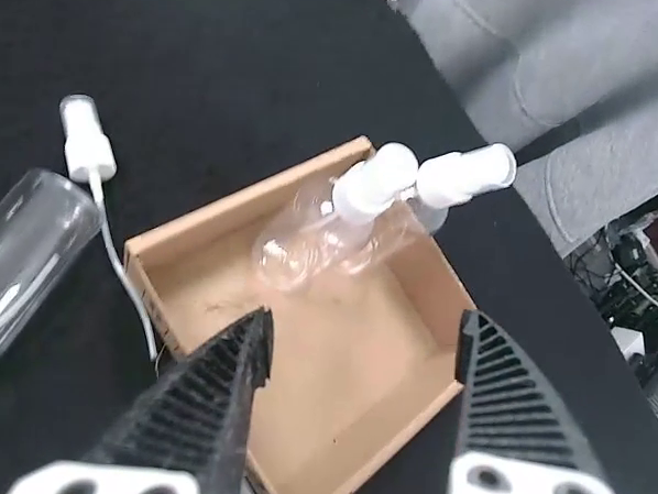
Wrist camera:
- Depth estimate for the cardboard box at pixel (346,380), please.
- roughly 30.5cm
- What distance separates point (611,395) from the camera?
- roughly 39.0cm
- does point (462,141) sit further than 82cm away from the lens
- nope
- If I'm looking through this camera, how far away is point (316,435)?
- roughly 28.9cm
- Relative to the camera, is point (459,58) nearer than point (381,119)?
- nope
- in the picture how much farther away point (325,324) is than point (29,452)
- roughly 7.6cm
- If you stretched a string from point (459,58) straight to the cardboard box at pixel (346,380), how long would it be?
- roughly 44.7cm
